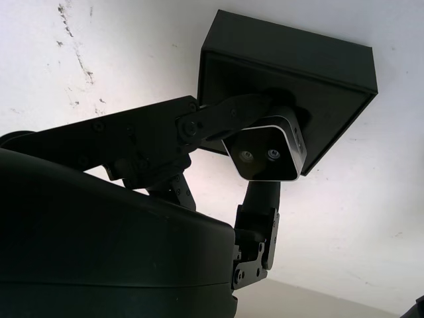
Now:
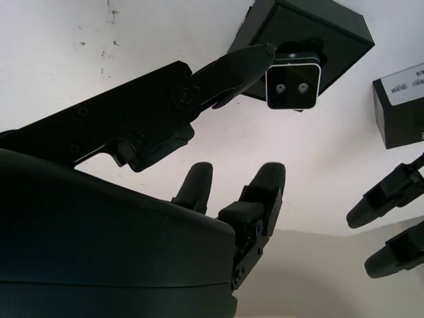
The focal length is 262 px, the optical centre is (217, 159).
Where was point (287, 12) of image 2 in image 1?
[223, 61]
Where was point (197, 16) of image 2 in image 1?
[161, 70]
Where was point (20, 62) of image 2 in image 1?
[43, 121]
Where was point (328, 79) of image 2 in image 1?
[326, 141]
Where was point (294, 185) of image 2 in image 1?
[353, 255]
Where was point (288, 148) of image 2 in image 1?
[328, 213]
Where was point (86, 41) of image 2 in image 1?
[79, 101]
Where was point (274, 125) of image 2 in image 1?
[298, 185]
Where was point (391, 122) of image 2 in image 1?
out of view
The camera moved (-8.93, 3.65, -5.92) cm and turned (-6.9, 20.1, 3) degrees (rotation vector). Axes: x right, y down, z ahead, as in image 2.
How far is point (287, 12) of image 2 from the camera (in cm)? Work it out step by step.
Same point in image 1: (223, 61)
Lens distortion: small
Corrected for the turn = (223, 61) rotated by (6.9, -20.1, -3) degrees = (118, 18)
Parallax in x = 118 - 287 = -169 px
Pixels from centre = 118 - 217 = -99 px
Depth = (focal length × move right - pixels from centre × move ahead) / parallax = (262 × (-8.93) - (-99) × (-5.92)) / (-169) = (-2339.66 - 586.08) / (-169) = -2925.74 / (-169) = 17.3 cm
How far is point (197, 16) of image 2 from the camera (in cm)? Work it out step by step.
Same point in image 1: (161, 70)
Lens distortion: small
Corrected for the turn = (161, 70) rotated by (6.9, -20.1, -3) degrees = (38, 21)
Parallax in x = 38 - 197 = -159 px
Pixels from centre = 38 - 217 = -179 px
Depth = (focal length × move right - pixels from centre × move ahead) / parallax = (262 × (-8.93) - (-179) × (-5.92)) / (-159) = (-2339.66 - 1059.68) / (-159) = -3399.34 / (-159) = 21.4 cm
